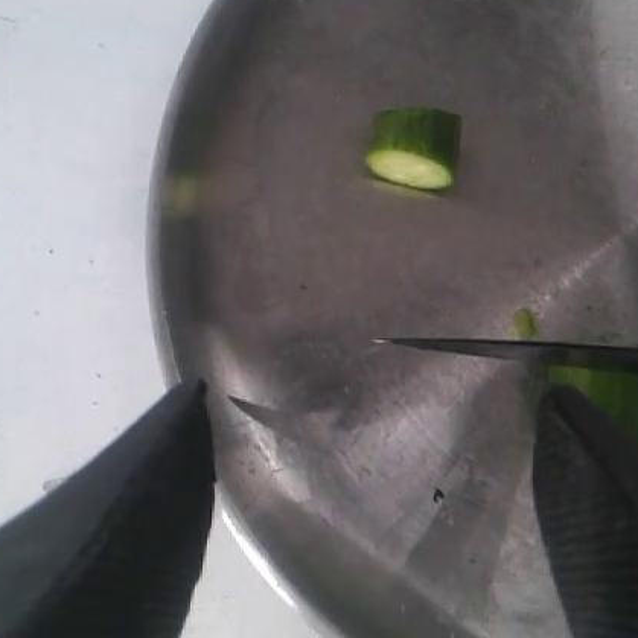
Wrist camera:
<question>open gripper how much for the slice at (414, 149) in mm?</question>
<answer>21 millimeters</answer>
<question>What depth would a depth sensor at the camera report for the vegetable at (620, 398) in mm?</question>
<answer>170 millimeters</answer>
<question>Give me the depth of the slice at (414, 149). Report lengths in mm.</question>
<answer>170 millimeters</answer>
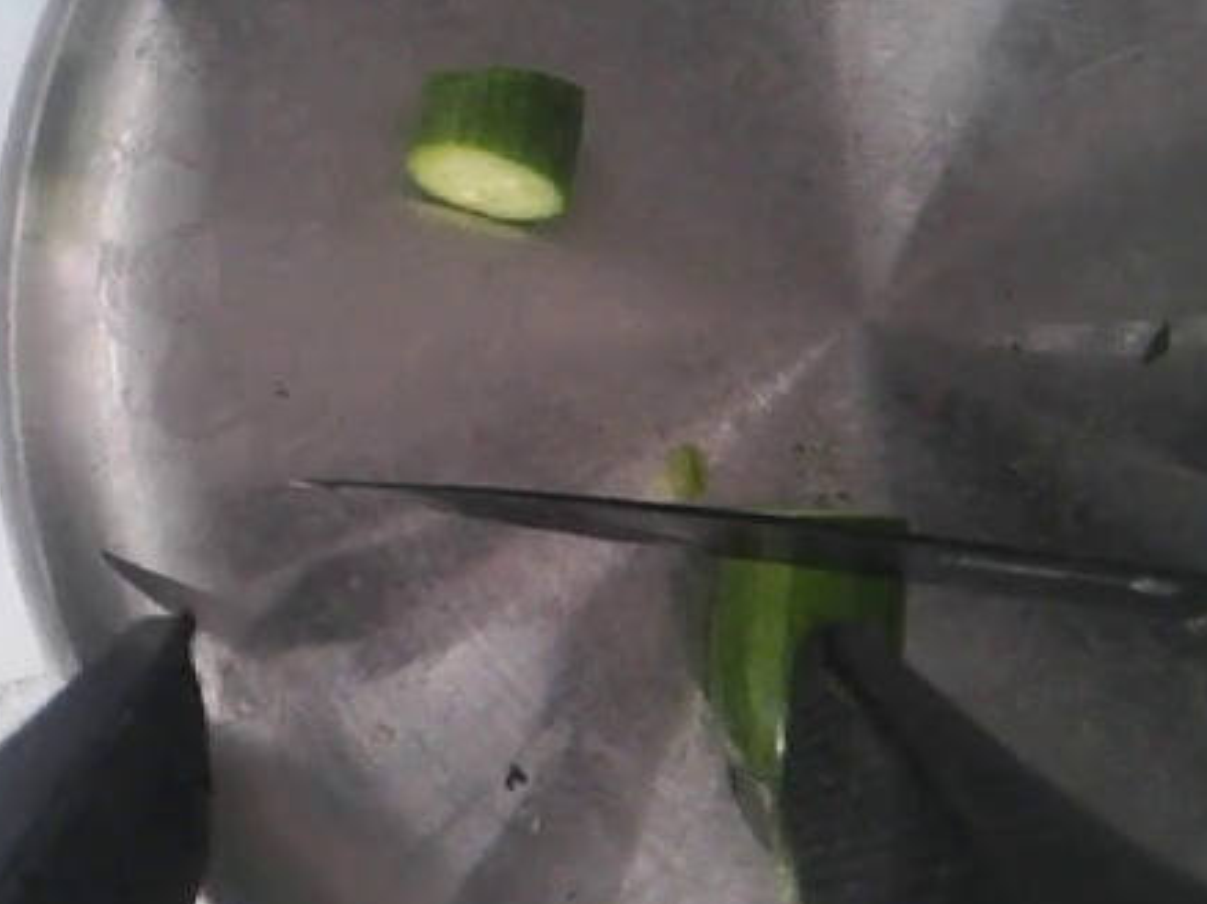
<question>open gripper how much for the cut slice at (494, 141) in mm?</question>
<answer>21 millimeters</answer>
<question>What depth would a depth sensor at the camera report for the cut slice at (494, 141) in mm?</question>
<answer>167 millimeters</answer>
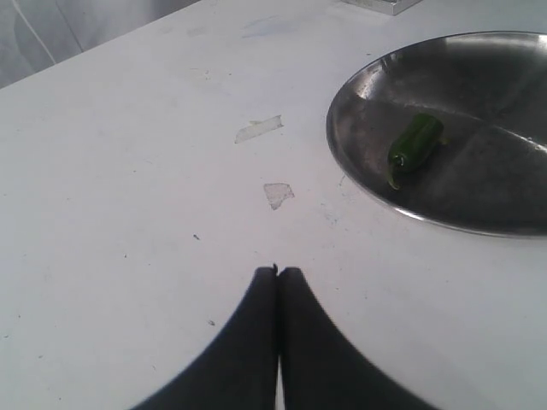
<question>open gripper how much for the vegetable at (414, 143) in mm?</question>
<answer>25 millimeters</answer>
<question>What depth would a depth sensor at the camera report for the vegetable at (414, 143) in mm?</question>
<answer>306 millimeters</answer>
